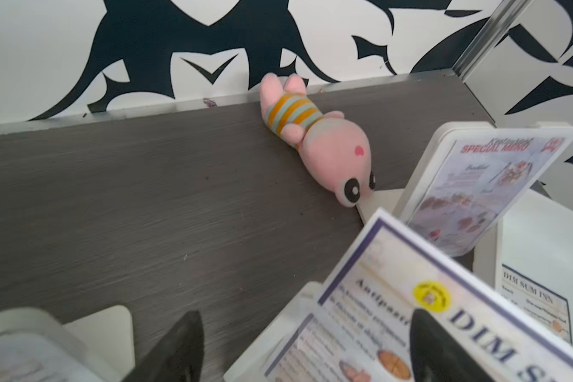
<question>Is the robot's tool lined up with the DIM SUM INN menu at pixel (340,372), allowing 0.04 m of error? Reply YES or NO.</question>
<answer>NO.</answer>
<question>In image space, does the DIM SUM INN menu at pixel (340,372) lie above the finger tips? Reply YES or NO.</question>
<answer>NO.</answer>
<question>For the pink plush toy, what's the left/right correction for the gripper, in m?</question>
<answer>0.041 m right.</answer>
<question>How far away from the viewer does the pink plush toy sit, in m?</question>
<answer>0.373 m.</answer>
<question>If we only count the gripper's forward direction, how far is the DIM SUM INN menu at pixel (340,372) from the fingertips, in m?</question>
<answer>0.033 m.</answer>
